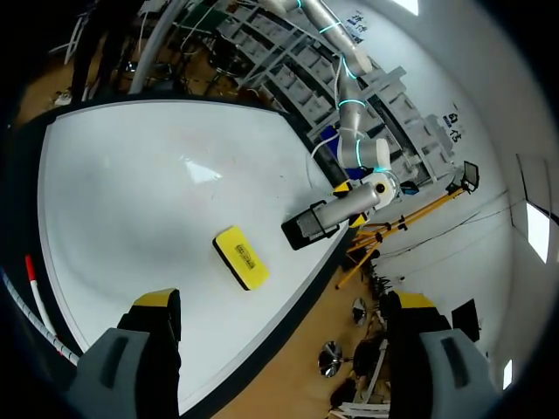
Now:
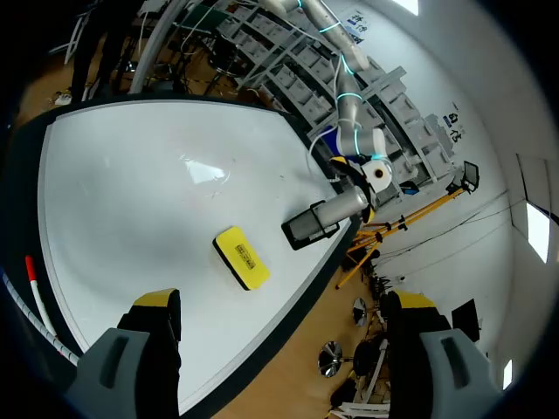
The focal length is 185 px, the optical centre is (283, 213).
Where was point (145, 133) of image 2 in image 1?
[145, 134]
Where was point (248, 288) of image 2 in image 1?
[248, 288]
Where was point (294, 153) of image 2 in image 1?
[295, 154]
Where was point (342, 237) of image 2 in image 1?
[342, 237]
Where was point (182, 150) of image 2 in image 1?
[183, 150]
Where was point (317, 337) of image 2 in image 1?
[317, 337]
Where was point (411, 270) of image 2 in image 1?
[411, 270]
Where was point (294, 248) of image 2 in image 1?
[294, 248]
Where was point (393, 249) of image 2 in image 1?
[393, 249]
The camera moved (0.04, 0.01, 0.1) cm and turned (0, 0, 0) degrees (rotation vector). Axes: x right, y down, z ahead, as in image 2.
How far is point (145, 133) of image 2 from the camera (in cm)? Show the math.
Match in image 1: (145, 134)
Lens distortion: too large to triangulate
Depth by eye ≈ 27.3 cm
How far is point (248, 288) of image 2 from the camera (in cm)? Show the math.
Match in image 1: (248, 288)
Lens distortion: too large to triangulate
Depth by eye ≈ 28.4 cm
